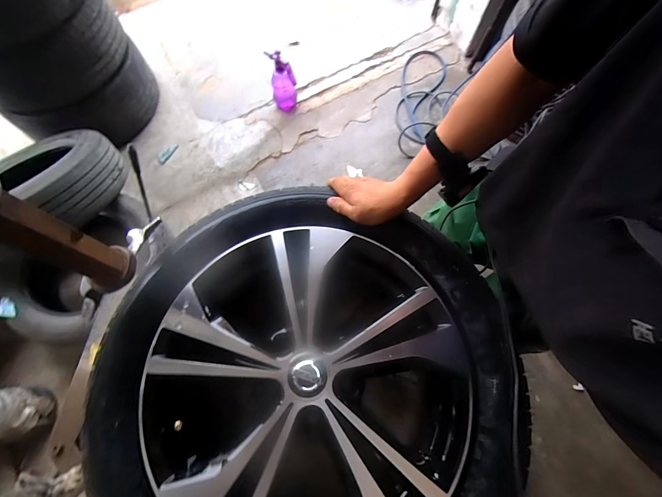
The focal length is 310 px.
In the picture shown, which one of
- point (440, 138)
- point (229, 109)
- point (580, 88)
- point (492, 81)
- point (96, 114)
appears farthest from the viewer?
point (229, 109)

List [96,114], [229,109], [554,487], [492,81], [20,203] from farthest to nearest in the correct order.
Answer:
[229,109], [96,114], [554,487], [492,81], [20,203]

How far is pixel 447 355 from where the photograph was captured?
1.386 ft

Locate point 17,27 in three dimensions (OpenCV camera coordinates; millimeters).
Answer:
(-1055, -742, 1045)

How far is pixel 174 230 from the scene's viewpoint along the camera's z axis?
1432 mm

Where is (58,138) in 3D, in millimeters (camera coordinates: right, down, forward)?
(-1140, -460, 1302)

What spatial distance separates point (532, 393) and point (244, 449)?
1.280 m

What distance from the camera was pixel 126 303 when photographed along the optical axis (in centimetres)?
48.1

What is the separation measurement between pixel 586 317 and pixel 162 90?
2054mm

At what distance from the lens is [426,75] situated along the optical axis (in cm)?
172.0

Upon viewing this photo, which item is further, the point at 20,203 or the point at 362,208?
the point at 362,208

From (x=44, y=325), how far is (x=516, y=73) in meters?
1.492

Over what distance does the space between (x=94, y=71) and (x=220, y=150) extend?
0.562m

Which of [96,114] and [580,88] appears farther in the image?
[96,114]

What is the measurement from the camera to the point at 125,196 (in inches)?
50.92

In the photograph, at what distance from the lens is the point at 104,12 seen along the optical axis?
4.216 ft

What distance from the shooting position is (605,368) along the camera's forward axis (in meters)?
0.240

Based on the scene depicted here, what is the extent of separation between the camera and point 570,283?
0.888ft

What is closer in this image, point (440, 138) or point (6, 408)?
point (440, 138)

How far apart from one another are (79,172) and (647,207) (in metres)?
1.410

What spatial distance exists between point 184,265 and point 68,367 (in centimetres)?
116.2

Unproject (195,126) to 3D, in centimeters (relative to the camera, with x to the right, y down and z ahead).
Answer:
(-68.7, -62.0, 158.0)

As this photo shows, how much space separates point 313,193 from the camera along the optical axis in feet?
1.754
